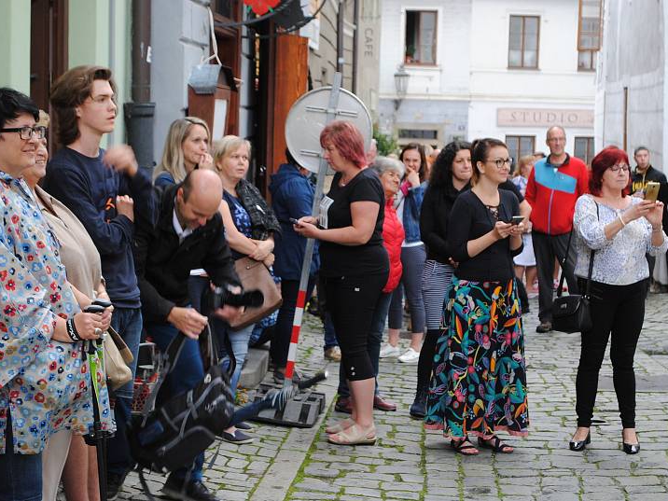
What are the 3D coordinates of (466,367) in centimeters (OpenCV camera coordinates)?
(81, 71, 703)

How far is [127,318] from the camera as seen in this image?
5312 mm

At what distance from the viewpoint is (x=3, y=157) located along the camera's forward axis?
402cm

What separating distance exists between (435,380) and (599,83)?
20.2 metres

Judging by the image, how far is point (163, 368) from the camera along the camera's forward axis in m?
5.44

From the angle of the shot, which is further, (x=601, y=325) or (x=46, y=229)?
(x=601, y=325)

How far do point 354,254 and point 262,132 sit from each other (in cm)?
664

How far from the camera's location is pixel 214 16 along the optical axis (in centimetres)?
1057

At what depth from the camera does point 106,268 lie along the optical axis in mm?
5214

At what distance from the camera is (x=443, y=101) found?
39.5 m

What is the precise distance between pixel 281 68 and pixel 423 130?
89.5 ft

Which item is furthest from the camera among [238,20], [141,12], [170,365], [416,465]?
[238,20]

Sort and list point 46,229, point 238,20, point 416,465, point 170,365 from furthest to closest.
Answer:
point 238,20
point 416,465
point 170,365
point 46,229

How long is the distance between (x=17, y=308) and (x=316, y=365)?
6074 millimetres

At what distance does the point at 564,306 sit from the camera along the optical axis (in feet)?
23.0

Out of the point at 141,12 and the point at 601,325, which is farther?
the point at 141,12

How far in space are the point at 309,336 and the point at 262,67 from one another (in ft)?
12.1

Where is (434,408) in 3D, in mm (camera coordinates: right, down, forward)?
(626, 985, 7208)

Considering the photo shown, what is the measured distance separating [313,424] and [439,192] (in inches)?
74.1

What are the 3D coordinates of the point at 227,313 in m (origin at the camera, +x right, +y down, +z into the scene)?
(-0.52, 0.31, 5.62)

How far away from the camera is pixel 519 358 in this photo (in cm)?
705

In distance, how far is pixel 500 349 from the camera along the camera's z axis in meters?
7.02

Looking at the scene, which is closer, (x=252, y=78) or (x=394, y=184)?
(x=394, y=184)
